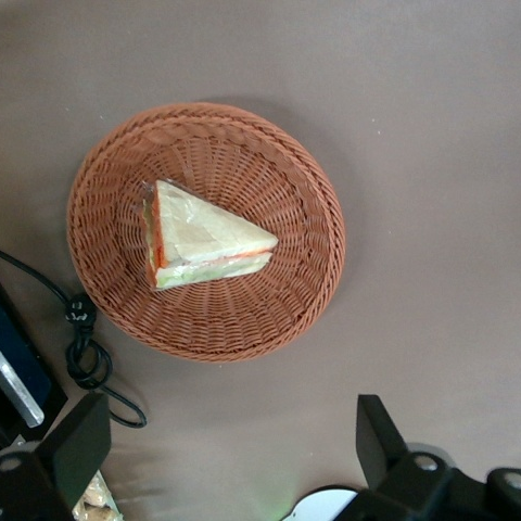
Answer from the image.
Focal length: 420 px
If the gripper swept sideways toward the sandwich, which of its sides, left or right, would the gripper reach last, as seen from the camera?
Left
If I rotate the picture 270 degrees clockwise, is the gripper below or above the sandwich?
Above
